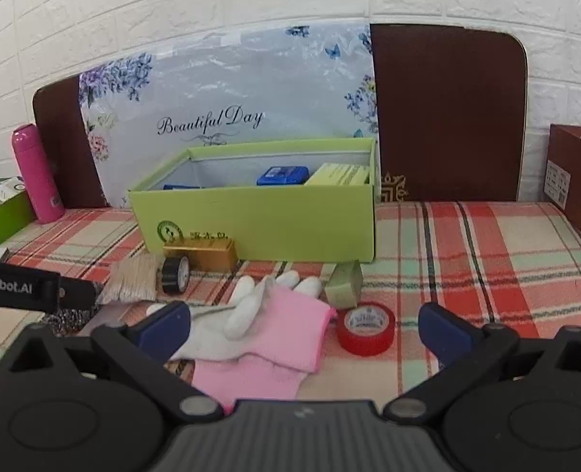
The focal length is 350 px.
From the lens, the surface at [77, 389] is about 2.2 inches away.
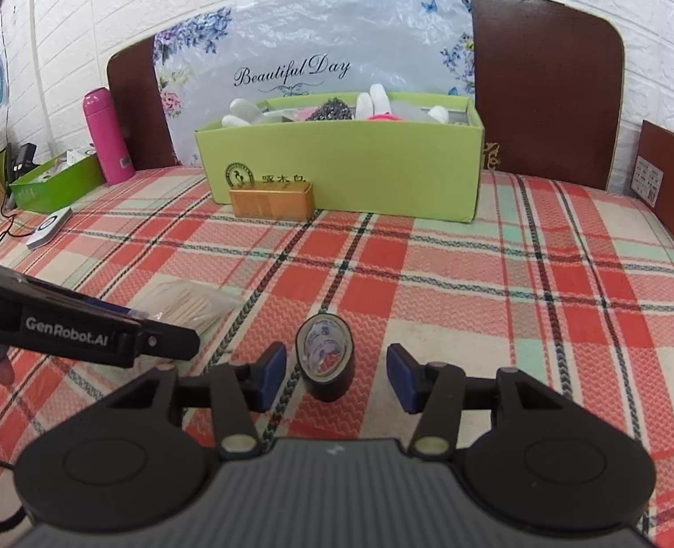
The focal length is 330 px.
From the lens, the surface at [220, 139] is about 11.5 inches away.
